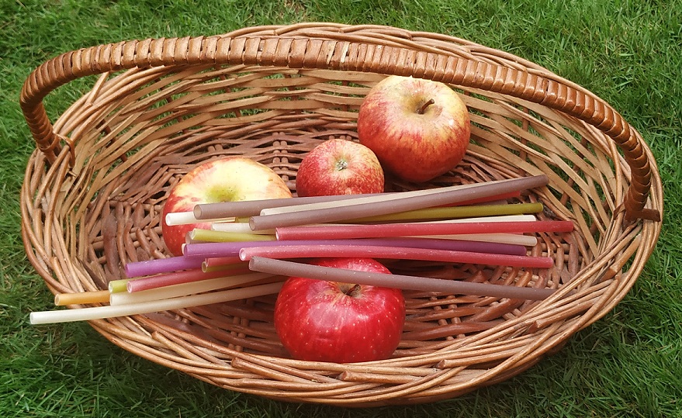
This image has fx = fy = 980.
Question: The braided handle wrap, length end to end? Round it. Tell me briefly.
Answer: 14 inches.

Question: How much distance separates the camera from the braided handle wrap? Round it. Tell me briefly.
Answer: Around 23 inches.

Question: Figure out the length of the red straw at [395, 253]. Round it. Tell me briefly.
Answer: Probably 8 inches.

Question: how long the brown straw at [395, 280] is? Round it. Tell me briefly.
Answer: About 7 inches, I think.

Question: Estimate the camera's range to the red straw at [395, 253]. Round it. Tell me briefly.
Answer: I'd say 25 inches.

